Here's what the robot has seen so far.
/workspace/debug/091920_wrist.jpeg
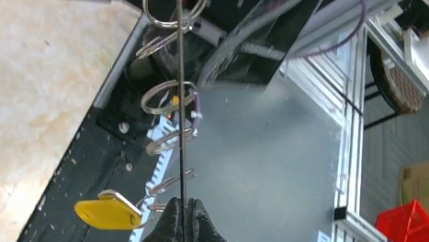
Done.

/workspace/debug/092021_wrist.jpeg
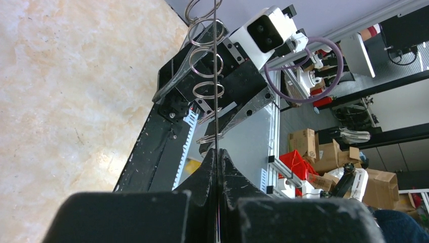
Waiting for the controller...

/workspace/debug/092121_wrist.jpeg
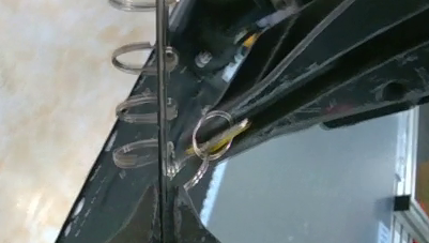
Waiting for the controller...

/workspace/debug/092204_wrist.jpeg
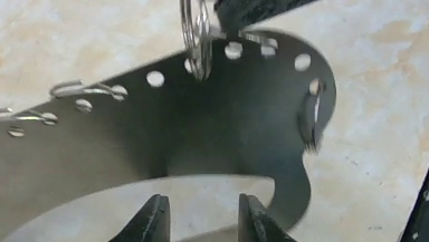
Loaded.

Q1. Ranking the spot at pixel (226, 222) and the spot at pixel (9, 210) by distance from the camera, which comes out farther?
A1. The spot at pixel (226, 222).

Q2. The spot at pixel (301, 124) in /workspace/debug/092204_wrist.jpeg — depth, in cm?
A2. Approximately 14.4 cm.

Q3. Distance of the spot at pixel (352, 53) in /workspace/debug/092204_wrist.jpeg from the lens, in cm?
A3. Approximately 26.0 cm.

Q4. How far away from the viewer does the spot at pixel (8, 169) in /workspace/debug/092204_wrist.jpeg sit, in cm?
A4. Approximately 13.5 cm.

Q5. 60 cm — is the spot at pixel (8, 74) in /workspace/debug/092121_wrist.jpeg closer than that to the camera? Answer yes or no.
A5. Yes.

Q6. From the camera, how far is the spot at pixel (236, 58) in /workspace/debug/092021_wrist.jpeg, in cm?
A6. Approximately 27.8 cm.

